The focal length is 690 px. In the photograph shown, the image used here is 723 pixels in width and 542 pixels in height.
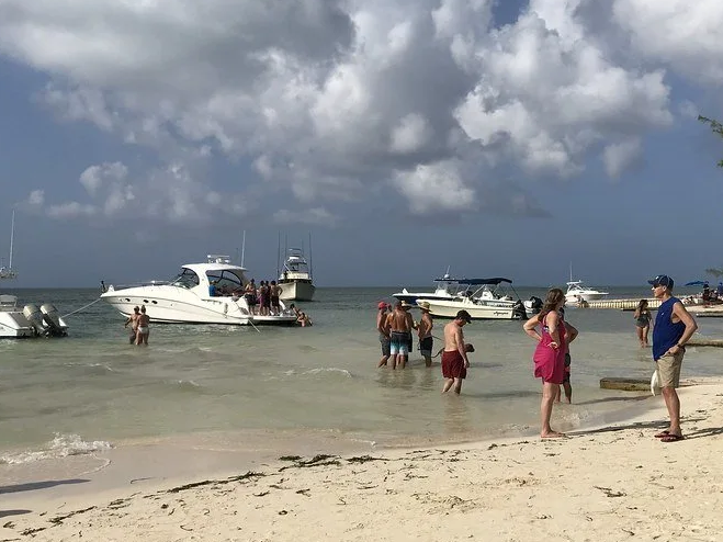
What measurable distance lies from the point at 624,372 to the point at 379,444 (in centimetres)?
955

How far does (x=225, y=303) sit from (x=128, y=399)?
64.3 feet

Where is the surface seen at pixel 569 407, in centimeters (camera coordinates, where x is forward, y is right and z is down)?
(1111, 339, 224)

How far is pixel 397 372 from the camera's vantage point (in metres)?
16.0

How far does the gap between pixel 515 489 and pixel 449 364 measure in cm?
725

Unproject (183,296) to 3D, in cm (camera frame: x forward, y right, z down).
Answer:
(3347, -868, 130)

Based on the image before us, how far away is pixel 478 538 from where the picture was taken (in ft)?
13.9

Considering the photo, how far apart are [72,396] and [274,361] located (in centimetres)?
692

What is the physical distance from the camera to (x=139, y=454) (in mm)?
8337

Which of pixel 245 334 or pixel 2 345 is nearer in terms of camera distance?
pixel 2 345

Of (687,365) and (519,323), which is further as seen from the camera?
(519,323)

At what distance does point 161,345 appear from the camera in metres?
25.4

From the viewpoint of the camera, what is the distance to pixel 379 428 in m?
9.84

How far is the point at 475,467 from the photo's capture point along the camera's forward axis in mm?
6445

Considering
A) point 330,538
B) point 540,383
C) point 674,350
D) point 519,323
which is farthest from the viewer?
point 519,323

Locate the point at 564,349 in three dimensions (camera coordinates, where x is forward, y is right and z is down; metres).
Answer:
(8.63, 2.56, 1.00)

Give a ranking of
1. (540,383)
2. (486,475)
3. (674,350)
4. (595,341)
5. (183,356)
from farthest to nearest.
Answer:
1. (595,341)
2. (183,356)
3. (540,383)
4. (674,350)
5. (486,475)

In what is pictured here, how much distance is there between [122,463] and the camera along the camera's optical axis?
7.90 meters

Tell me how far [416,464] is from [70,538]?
330cm

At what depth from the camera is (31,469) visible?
25.2ft

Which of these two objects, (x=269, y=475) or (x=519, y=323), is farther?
(x=519, y=323)

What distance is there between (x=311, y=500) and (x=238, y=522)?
715mm

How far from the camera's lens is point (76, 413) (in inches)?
447
